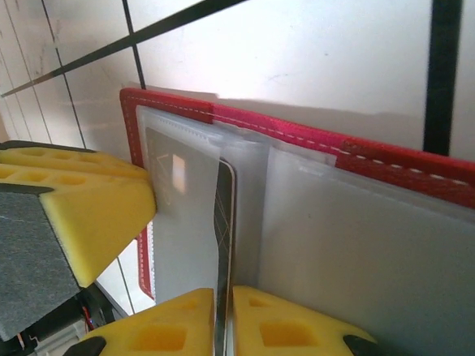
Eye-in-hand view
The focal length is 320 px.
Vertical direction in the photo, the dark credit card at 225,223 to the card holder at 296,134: up.
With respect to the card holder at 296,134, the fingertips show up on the left side of the frame.
